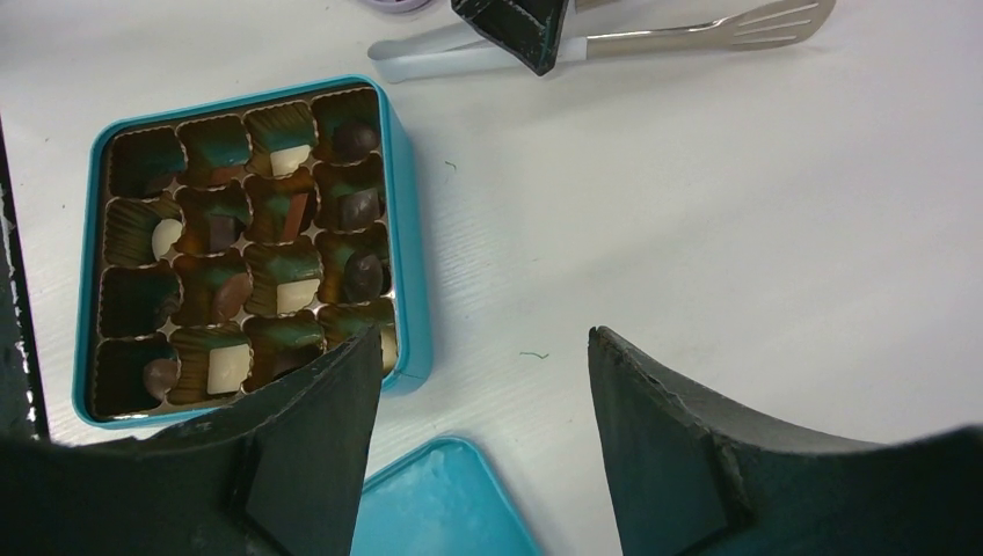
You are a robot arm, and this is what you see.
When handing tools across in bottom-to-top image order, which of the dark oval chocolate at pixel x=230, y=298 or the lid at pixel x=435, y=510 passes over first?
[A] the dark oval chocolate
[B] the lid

[B]

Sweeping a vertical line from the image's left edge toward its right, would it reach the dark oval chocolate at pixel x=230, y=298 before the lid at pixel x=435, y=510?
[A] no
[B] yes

[B]

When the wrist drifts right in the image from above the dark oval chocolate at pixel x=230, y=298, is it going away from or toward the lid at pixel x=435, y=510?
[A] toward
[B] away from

[A]

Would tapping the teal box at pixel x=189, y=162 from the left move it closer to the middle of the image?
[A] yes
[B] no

[A]

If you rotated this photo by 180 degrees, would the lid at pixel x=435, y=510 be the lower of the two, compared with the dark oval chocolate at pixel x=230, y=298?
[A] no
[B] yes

[A]

